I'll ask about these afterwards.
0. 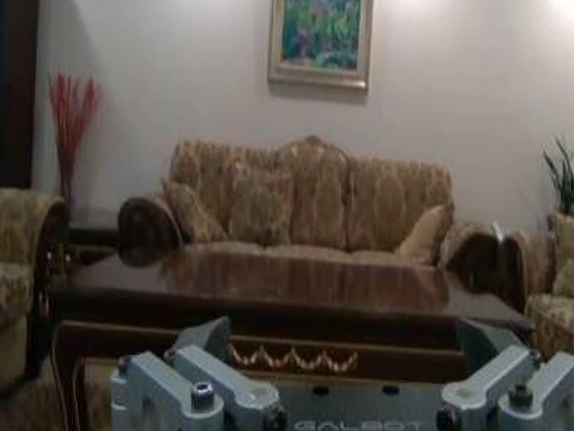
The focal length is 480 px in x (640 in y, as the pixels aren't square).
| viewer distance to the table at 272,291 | 1.82 meters |
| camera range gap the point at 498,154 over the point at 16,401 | 1.40 meters |
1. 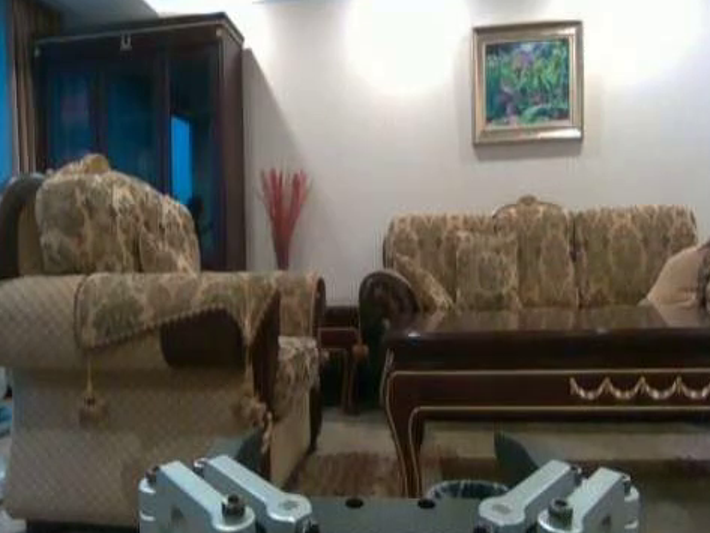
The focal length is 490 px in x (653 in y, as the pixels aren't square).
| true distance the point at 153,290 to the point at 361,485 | 0.96 meters |
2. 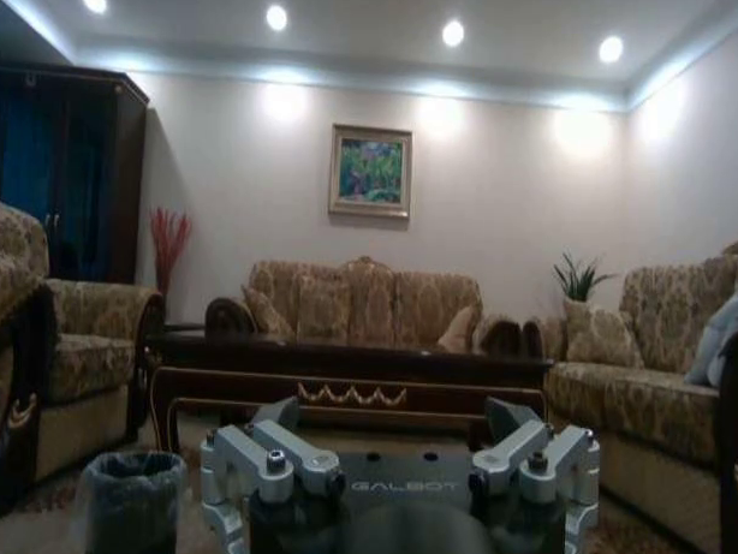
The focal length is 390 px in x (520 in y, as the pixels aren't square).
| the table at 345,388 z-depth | 1.62 meters |
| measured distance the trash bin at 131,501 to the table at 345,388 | 0.82 meters |
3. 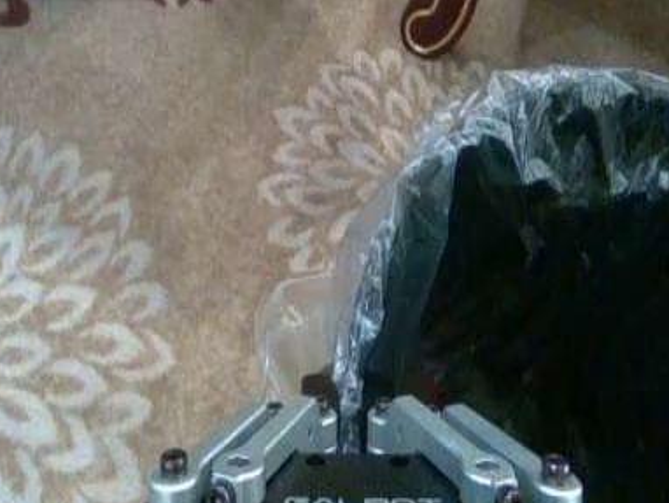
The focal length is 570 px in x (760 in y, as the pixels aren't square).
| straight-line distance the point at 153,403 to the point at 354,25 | 0.52 meters |
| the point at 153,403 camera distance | 0.54 meters |
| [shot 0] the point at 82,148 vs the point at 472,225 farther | the point at 82,148 |
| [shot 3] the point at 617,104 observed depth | 0.22 meters |
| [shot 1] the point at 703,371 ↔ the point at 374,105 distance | 2.68 meters |
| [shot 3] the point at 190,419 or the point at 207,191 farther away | the point at 207,191 |
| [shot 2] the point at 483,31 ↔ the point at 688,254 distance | 2.13 meters |
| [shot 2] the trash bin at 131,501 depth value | 0.98 meters |
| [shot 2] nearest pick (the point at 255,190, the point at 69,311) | the point at 69,311 |
